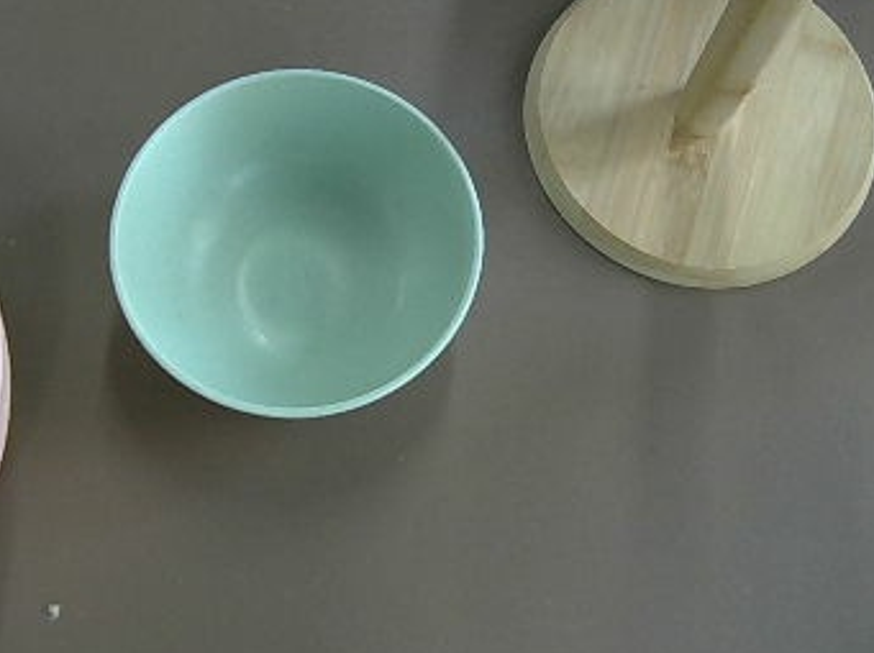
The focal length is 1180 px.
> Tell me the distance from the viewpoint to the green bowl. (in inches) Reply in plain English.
The green bowl sits about 18.6in away.
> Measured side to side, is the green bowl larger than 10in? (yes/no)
No
